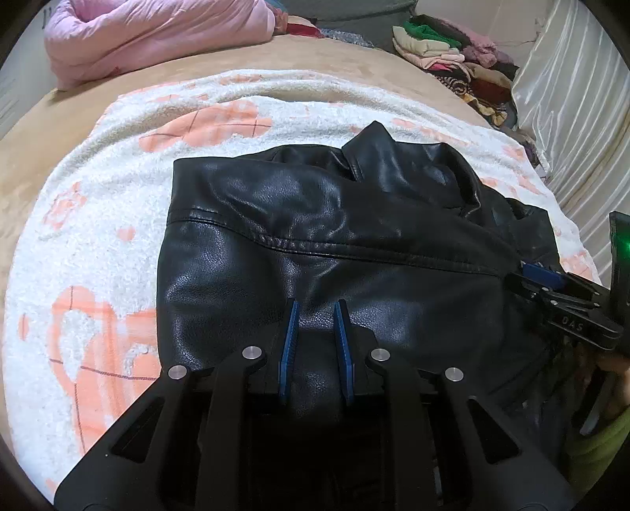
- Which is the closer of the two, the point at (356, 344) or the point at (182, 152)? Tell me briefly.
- The closer one is the point at (356, 344).
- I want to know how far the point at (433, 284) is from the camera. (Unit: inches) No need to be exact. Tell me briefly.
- The point at (433, 284) sits about 5 inches away.
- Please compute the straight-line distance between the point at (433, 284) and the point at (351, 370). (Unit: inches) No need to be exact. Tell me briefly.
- 4 inches or so.
